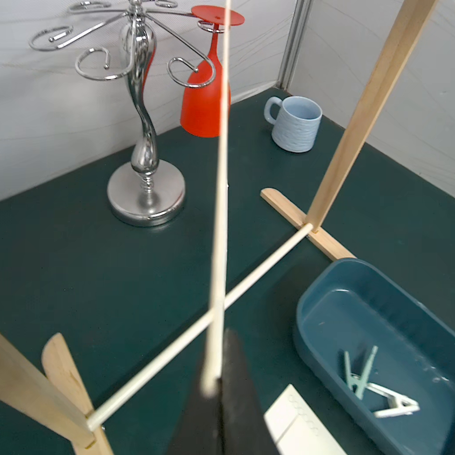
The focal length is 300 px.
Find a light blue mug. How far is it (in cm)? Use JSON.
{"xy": [296, 123], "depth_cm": 65.2}
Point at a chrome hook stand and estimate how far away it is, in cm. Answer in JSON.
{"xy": [145, 200], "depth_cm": 52.9}
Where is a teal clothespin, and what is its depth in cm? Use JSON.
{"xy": [361, 383], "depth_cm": 37.6}
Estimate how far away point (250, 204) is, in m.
0.578
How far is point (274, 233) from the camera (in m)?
0.537
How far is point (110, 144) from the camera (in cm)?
61.6
